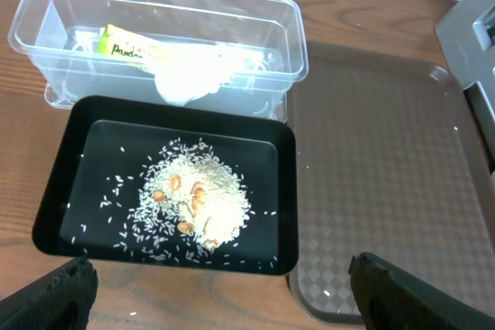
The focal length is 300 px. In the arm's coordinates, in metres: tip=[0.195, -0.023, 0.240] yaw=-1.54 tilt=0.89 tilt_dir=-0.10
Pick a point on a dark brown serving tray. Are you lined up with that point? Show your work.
Dark brown serving tray: pixel (398, 202)
Going straight down, the gripper lands at: (182, 291)
Offset right in the picture ≈ 0.282 m
Offset up in the picture ≈ 0.111 m
Picture right, in the arm's axes = (cos(yaw), sin(yaw)) = (cos(-1.54), sin(-1.54)) = (0.031, -1.000)
Picture up, in the arm's axes = (-sin(yaw), cos(yaw)) = (1.000, 0.031)
Move = offset right * picture right + offset up * picture up = 0.282 * (0.031, -1.000) + 0.111 * (1.000, 0.031) = (0.120, -0.279) m
Target = tip + move = (0.195, -0.023) + (0.120, -0.279) = (0.315, -0.302) m
Distance to move = sqrt(0.120^2 + (-0.279)^2) = 0.304 m
Lined up (within 0.02 m)? 0.304 >= 0.02, so no
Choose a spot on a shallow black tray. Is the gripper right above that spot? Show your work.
Shallow black tray: pixel (111, 124)
Going straight down, the gripper lands at: (182, 291)
Offset right in the picture ≈ -0.103 m
Offset up in the picture ≈ 0.198 m
Picture right, in the arm's axes = (cos(yaw), sin(yaw)) = (cos(-1.54), sin(-1.54)) = (0.031, -1.000)
Picture up, in the arm's axes = (-sin(yaw), cos(yaw)) = (1.000, 0.031)
Move = offset right * picture right + offset up * picture up = -0.103 * (0.031, -1.000) + 0.198 * (1.000, 0.031) = (0.195, 0.109) m
Target = tip + move = (0.195, -0.023) + (0.195, 0.109) = (0.390, 0.086) m
Distance to move = sqrt(0.195^2 + 0.109^2) = 0.223 m
Lined up (within 0.02 m)? 0.223 >= 0.02, so no
